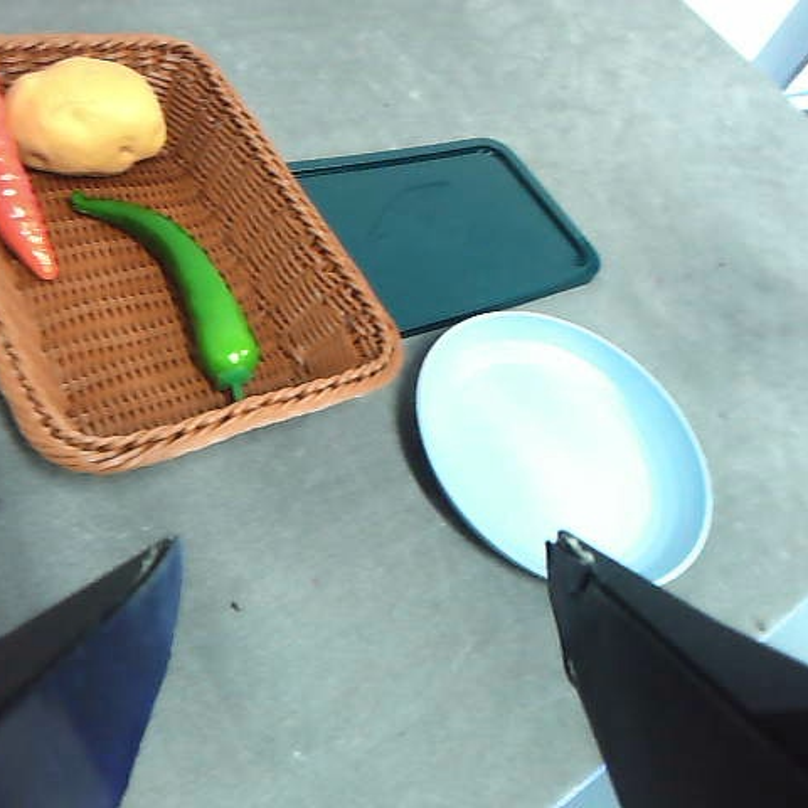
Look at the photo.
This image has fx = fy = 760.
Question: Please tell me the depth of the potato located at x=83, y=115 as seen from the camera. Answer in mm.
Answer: The depth is 429mm.

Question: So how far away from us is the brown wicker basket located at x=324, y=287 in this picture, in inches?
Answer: I'd estimate 17.2in.

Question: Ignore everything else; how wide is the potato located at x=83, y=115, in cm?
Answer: I'd say 8.5cm.

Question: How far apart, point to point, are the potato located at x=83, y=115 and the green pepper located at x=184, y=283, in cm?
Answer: Looks like 11.3cm.

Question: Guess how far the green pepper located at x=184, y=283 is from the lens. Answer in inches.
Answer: Depth: 16.5in.

